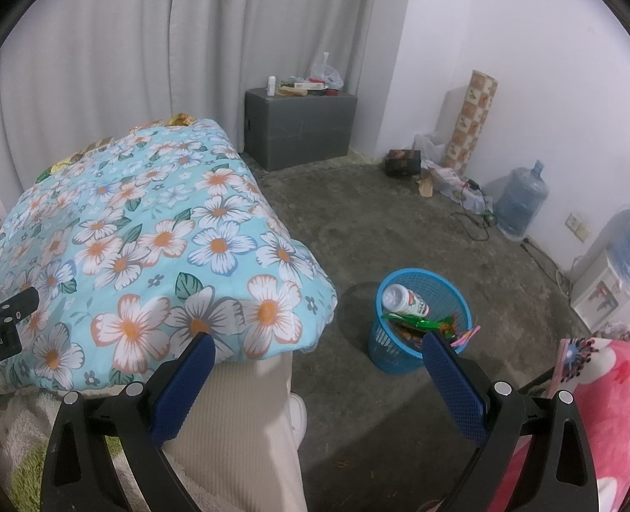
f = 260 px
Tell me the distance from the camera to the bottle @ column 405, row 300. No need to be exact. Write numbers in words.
fifty-two centimetres
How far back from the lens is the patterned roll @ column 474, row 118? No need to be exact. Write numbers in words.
one hundred twelve centimetres
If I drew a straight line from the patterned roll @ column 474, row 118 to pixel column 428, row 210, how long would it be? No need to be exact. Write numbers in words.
sixty-eight centimetres
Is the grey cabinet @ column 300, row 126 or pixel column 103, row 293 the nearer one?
pixel column 103, row 293
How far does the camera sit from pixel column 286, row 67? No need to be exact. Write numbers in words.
one hundred eighteen centimetres
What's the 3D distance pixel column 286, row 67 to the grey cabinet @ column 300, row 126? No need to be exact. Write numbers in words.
forty-four centimetres
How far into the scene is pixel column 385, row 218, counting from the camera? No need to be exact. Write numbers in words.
one hundred eight centimetres
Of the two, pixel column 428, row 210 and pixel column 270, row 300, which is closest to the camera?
pixel column 270, row 300
